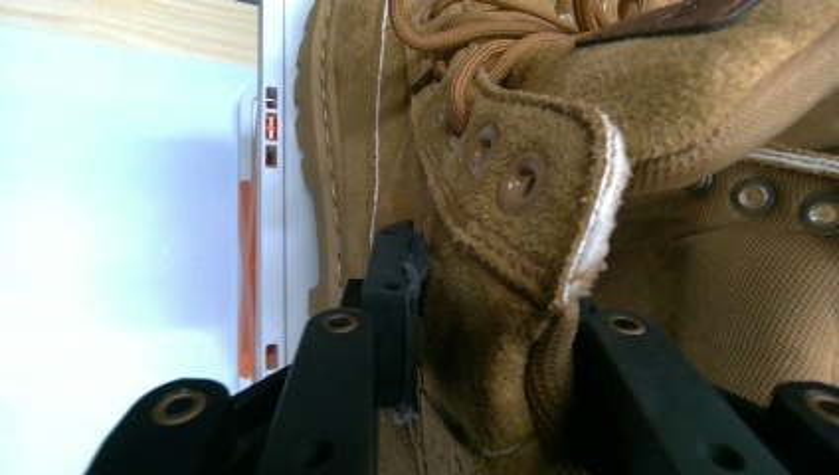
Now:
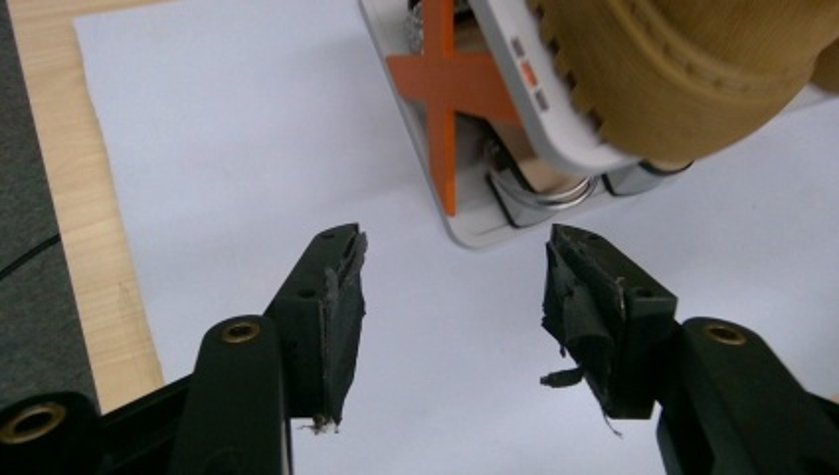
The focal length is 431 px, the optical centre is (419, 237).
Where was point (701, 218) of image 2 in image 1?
hidden
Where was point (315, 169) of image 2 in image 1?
[109, 281]
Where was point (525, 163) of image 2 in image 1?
hidden
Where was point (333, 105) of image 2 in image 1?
[161, 213]
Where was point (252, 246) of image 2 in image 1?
out of view
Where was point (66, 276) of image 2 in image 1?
out of view
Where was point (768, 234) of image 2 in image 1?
hidden
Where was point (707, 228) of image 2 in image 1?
hidden
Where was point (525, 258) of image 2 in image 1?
hidden
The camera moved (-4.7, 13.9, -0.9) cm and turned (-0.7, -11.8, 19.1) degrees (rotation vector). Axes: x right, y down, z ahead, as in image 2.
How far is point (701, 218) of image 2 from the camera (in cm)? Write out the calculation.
In image 1: hidden, so can't triangulate
Depth by eye ≈ 39.4 cm
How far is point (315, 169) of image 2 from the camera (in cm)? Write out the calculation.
In image 1: (109, 281)
Lens distortion: small
Without the rotation = (109, 281) rotated by (0.7, 11.8, -19.1) degrees = (253, 346)
Disparity in y = 346 - 169 = 177 px
Pixels from centre = 346 - 237 = 109 px
Depth = (focal length · move down - pixels from centre · move ahead) / disparity = (431 · 13.9 - 109 · (-0.9)) / 177 = (5990.9 - (-98.1)) / 177 = 6089 / 177 = 34.4 cm
